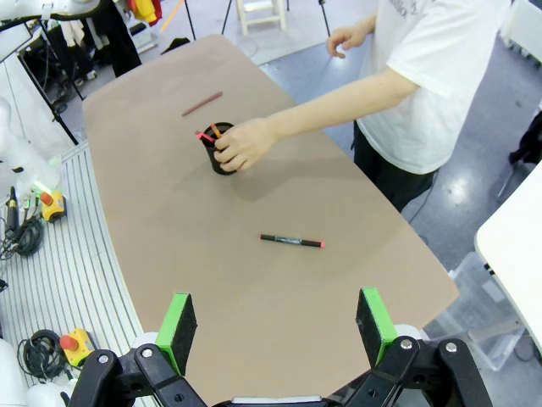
Comparing the spot at pixel 337,342 and the spot at pixel 56,207, the smaller distance from the camera belongs to the spot at pixel 337,342.
Of the spot at pixel 330,73 and the spot at pixel 448,78, the more remote from the camera is the spot at pixel 330,73.
For the spot at pixel 282,245 versus the spot at pixel 145,59, closer to the camera is the spot at pixel 282,245.
